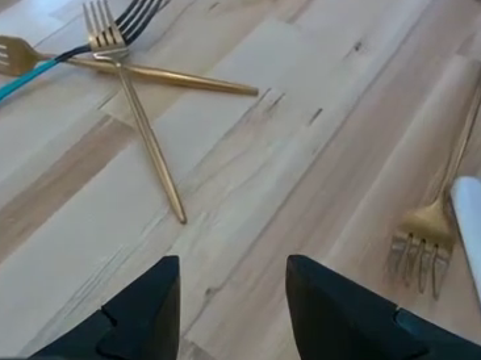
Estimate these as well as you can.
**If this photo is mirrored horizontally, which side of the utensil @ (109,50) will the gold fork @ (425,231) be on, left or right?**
left

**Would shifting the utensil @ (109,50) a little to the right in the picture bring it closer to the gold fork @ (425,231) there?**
yes

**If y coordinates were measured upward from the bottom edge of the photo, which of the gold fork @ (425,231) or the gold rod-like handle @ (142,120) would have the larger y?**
the gold rod-like handle

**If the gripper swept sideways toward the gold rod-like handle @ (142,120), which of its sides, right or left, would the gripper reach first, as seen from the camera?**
right

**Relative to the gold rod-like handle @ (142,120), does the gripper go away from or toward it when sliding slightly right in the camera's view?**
away from

